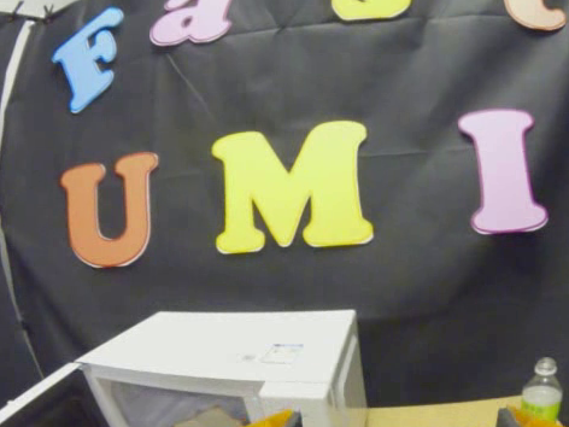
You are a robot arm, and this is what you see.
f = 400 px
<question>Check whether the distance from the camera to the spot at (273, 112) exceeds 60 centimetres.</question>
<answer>Yes</answer>
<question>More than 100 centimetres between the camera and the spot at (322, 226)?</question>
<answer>No</answer>
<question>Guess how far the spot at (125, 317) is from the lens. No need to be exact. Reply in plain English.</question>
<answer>Roughly 97 centimetres from the viewpoint.</answer>
